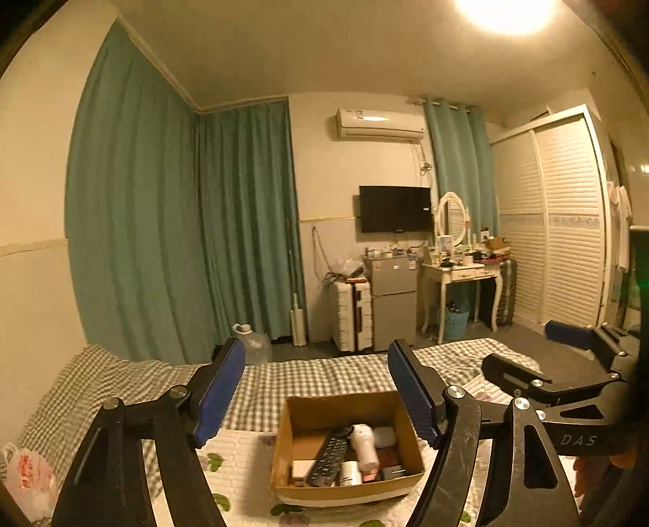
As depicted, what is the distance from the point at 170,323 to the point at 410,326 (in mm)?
1804

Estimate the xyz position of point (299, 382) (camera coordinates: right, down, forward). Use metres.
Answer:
(-0.039, 0.252, 0.561)

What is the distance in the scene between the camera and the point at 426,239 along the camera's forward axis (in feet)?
7.072

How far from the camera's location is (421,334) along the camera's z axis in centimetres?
214.5

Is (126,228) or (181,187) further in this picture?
(181,187)

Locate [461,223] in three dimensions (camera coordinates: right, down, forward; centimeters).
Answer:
(141.1, -52.6, 206.9)

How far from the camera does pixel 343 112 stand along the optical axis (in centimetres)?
183.5

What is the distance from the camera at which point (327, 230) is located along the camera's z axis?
7.056 feet

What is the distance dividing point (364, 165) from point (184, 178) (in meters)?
1.565

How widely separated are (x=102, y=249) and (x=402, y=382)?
1.252 meters

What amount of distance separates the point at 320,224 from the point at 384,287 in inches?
30.73

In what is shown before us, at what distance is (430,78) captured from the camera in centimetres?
156.7

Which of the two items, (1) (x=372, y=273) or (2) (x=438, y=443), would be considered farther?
(1) (x=372, y=273)

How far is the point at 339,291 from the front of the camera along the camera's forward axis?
1806mm

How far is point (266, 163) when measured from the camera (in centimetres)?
207.5

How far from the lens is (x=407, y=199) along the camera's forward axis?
2.057m

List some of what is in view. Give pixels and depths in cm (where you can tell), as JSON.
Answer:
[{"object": "black remote control", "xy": [329, 460], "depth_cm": 32.8}, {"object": "plastic bag", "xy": [28, 478]}, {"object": "open cardboard box", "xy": [283, 454], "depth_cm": 31.8}, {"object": "white bottle", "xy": [365, 446], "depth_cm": 34.6}]

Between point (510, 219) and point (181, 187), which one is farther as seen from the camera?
point (510, 219)
